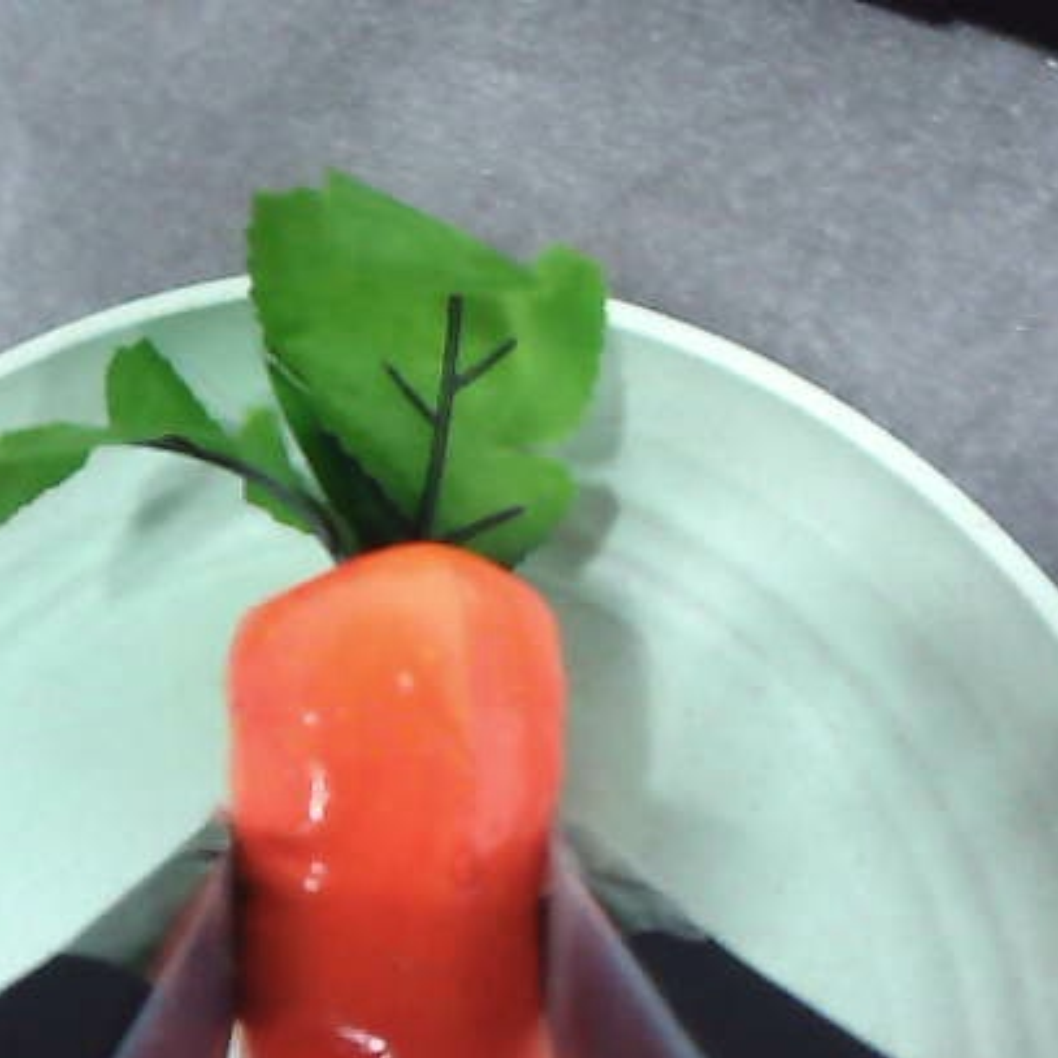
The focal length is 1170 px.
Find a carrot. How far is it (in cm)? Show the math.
Location: (399, 682)
Edges: (241, 897), (538, 892)
Span in the image = √((538 − 241)² + (897 − 892)²) = 297 px
Actual span ≈ 3.1 cm
Depth = focal length × actual span ÷ span in the image = 1170 × 3.1 ÷ 297 = 12.2 cm
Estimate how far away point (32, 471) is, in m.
0.147
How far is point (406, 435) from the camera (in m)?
0.139
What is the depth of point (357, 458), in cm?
13.9
